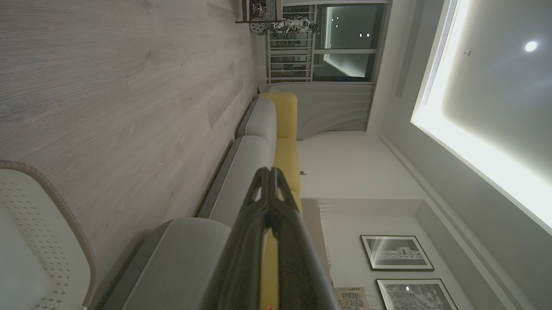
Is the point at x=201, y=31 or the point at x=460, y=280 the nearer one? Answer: the point at x=201, y=31
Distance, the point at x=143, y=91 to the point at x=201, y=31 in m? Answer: 0.71 m
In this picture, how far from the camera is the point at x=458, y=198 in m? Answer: 2.42 m
